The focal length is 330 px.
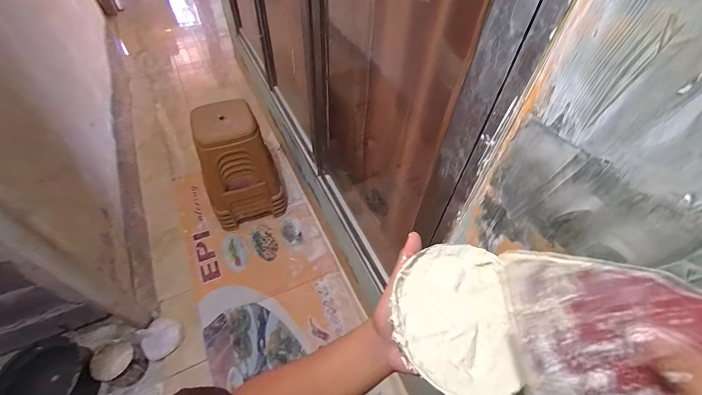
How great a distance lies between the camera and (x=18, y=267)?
1.01 m

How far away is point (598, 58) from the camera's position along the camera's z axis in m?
0.32

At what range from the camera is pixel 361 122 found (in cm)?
143.5

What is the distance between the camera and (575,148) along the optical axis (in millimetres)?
375

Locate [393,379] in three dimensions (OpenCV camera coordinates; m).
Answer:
(0.172, 0.739, 1.341)

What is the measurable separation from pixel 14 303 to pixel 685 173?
1.68 meters

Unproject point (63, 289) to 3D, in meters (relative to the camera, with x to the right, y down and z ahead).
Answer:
(-1.015, 0.323, 1.166)

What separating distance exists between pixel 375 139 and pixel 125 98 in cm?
182.7

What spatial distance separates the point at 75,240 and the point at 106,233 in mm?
222

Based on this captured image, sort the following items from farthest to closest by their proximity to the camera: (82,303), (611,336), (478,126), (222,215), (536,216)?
1. (222,215)
2. (82,303)
3. (478,126)
4. (536,216)
5. (611,336)

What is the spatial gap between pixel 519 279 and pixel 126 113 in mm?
2818

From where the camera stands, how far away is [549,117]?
39.0cm

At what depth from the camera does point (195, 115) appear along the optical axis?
4.821 ft

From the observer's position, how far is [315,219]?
1.82m

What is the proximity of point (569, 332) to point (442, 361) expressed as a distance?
0.13 m

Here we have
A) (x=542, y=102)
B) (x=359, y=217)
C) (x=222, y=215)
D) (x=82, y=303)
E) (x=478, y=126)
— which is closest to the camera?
(x=542, y=102)

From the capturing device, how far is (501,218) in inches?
20.53

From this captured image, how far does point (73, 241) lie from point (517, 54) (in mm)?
1410

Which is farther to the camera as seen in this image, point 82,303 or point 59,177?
point 82,303

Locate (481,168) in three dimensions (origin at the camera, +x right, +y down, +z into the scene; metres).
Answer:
(0.207, -0.046, 0.525)

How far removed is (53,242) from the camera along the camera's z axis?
3.323 ft

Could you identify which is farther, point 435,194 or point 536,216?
point 435,194

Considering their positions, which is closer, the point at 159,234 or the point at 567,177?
the point at 567,177
